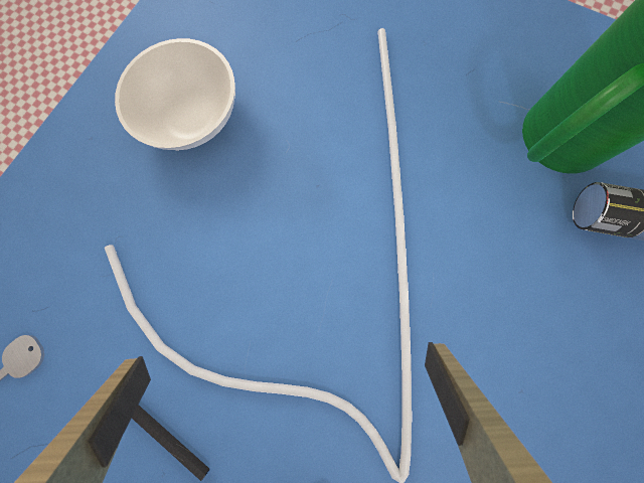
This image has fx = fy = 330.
Query: sideways + vertical offset from gripper axis to the bowl at [175, 95]
In inches, please. Roughly is fine. Reply in plain English.
Result: That's 4 in left and 3 in up.
Query: Which way and how far, horizontally and vertically, to line the fingers up with the battery at [611, 210]? In inches, please. Roughly is fine. Reply in plain English.
Result: Go 8 in right and 1 in up.
Query: For alignment with the driver bit at [170, 443], would you move the gripper left or right? Reply in plain English.
Result: Looks like left.
Query: What vertical offset, in the gripper frame, lies between the driver bit at [170, 443] and the gripper's approach axis? In inches, please. Roughly is fine. Reply in plain English.
Result: Move 5 in down.
Query: Determine the axial distance between the fingertips and the bowl at [175, 95]. In inches, please. Roughly is fine. Reply in plain English.
Result: 8 in or so.
